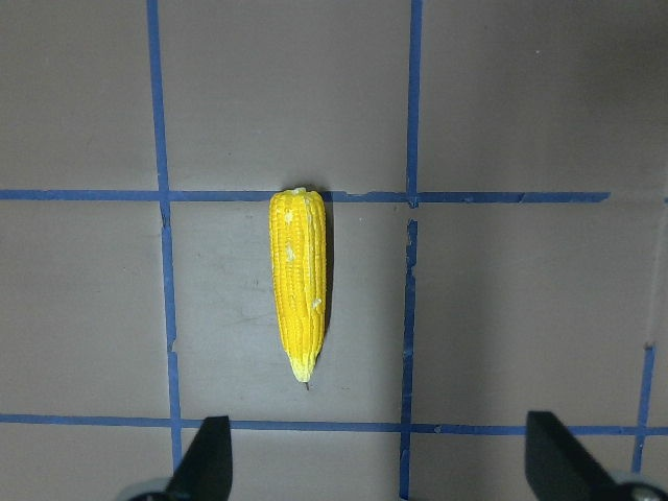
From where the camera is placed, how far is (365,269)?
18.71 inches

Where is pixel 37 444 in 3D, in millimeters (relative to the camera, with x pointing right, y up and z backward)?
(-327, -211, -521)

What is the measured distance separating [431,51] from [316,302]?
0.822 feet

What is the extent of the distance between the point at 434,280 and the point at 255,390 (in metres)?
0.217

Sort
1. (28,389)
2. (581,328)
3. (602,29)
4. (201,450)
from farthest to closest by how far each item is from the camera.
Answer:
(28,389) → (581,328) → (602,29) → (201,450)

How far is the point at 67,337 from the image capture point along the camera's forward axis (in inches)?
19.59

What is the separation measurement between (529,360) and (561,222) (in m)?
0.141

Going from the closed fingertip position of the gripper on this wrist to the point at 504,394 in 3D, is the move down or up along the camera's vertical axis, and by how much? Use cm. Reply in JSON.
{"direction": "down", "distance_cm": 8.9}

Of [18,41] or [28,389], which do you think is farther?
[28,389]

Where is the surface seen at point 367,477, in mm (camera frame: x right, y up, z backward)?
(31, -243, -515)

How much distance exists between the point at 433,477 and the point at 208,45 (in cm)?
48.8

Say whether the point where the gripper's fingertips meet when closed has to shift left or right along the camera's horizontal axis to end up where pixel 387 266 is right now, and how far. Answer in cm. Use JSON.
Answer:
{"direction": "right", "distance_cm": 3.6}

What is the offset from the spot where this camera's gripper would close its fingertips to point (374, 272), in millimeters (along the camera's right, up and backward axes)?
(23, 35, -315)

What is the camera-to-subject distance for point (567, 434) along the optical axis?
12.8 cm

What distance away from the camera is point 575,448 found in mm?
121

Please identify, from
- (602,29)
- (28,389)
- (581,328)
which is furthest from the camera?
(28,389)

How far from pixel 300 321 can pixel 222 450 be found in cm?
31.0

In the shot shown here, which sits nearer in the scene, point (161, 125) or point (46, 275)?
point (161, 125)

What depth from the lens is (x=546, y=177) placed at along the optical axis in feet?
1.487

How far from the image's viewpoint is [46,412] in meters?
0.514

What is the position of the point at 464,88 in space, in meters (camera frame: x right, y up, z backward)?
(0.116, 0.148, -0.442)

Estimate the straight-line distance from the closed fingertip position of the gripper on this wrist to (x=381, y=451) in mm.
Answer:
383

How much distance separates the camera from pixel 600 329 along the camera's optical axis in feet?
1.567

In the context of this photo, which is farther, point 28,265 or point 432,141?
point 28,265

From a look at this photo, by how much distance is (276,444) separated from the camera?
1.678 feet

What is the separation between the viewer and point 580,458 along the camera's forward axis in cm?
11.6

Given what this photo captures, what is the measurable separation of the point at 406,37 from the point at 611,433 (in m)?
0.445
